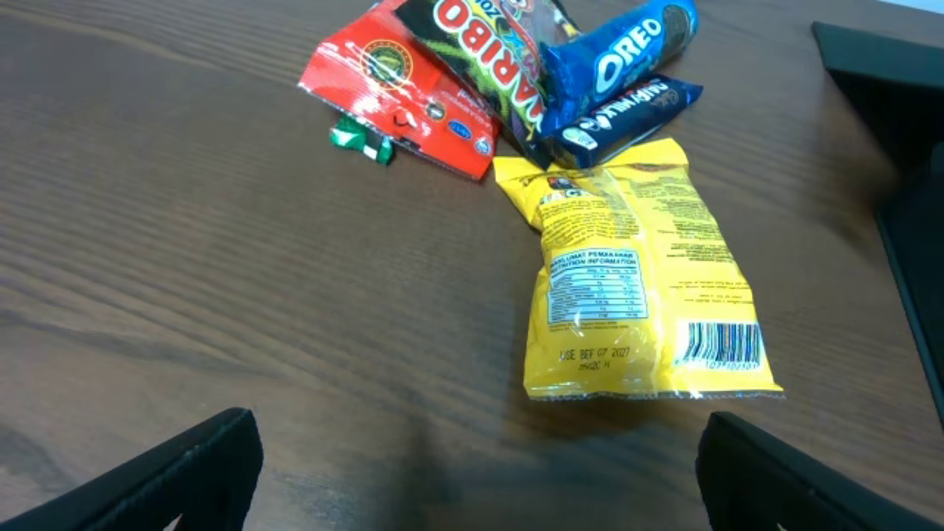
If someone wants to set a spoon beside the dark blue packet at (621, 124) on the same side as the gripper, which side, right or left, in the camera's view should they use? left
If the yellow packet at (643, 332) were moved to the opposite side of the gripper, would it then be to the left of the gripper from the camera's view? yes
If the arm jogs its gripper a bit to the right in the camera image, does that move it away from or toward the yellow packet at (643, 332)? toward
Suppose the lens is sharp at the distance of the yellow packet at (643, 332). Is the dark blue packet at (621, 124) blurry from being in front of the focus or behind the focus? behind the focus
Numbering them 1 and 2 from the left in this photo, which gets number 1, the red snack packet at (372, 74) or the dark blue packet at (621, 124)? the red snack packet
